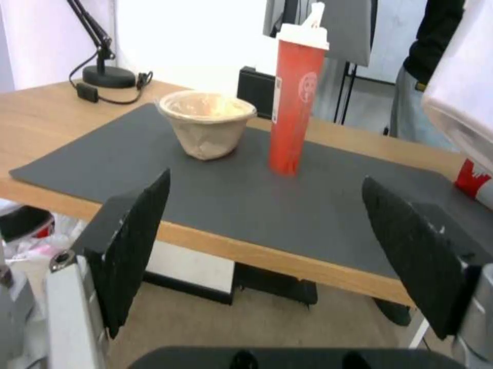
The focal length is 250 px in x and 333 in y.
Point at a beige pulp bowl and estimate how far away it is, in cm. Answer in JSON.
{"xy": [208, 122], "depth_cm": 37.2}
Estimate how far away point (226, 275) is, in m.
1.195
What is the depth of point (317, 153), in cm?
56.8
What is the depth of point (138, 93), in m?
0.727
